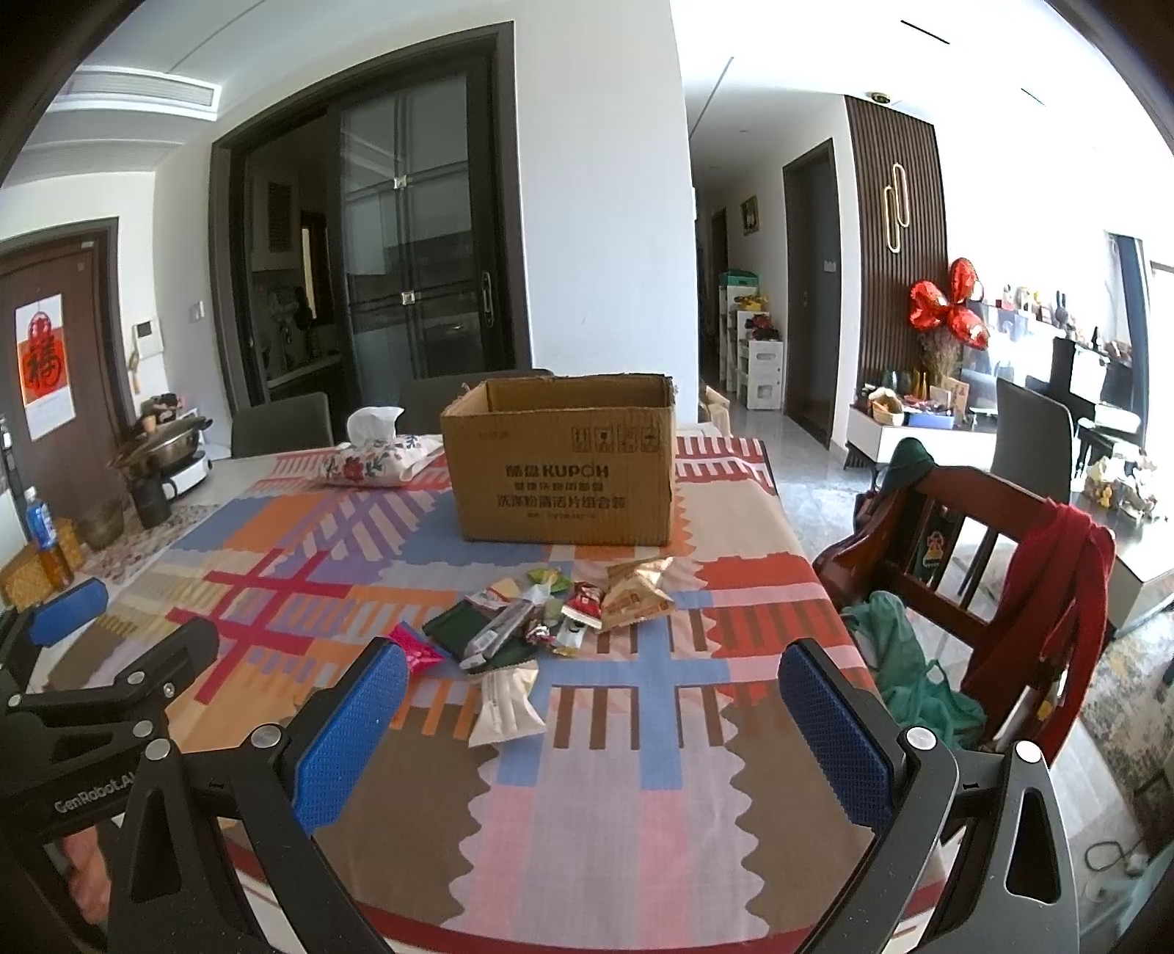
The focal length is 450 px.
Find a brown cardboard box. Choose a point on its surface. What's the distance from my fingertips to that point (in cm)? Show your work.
Where the fingertips would meet: at (597, 630), depth ≈ 12.9 cm
Brown cardboard box: at (548, 459), depth ≈ 43.7 cm
Ahead = object depth - fingertip depth = 43.7 - 12.9 = 30.8 cm
Right of the fingertips ≈ -4.5 cm
Down from the fingertips ≈ -8.2 cm
Total distance = √(ahead² + right² + down²) = √(30.8² + (-4.5)² + (-8.2)²) = 32.2 cm
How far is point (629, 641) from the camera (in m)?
0.350
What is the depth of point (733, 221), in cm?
405.4
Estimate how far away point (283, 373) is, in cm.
253.1
